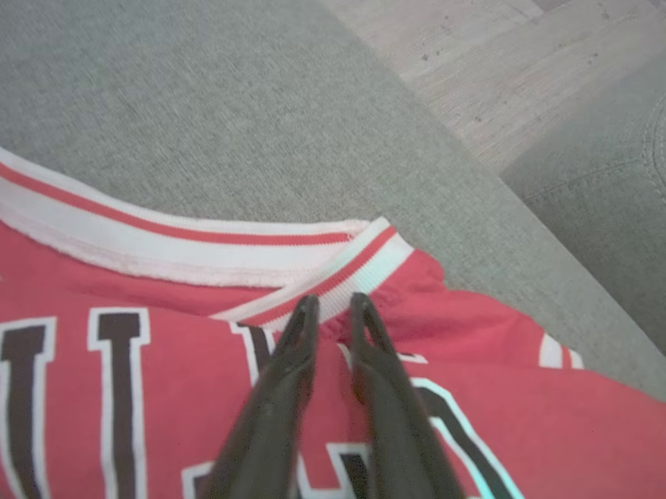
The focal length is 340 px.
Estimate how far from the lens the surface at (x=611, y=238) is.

235 mm

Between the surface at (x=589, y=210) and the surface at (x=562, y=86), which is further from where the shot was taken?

The surface at (x=562, y=86)

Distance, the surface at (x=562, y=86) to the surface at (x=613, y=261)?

605 mm

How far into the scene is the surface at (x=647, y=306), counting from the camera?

224 mm

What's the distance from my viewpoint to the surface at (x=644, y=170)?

228 mm

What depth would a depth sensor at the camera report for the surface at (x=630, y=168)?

234 mm

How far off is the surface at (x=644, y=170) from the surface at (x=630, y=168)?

8 mm

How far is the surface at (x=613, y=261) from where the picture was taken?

235 mm

